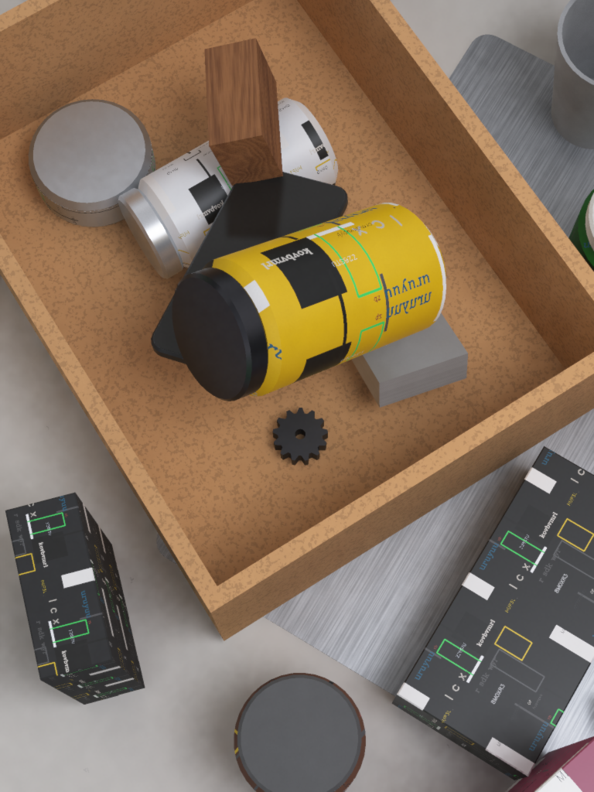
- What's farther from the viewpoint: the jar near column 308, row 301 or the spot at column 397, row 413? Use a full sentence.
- Of the jar near column 308, row 301 and the spot at column 397, row 413, the one farther from the camera is the spot at column 397, row 413.
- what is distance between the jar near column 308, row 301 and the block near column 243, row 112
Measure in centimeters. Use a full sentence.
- Between the jar near column 308, row 301 and the block near column 243, row 112, the distance is 16.4 centimeters.
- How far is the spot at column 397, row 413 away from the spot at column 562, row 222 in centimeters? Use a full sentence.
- Measured in 3D, the distance from the spot at column 397, row 413 to the spot at column 562, row 222 is 18.4 centimeters.
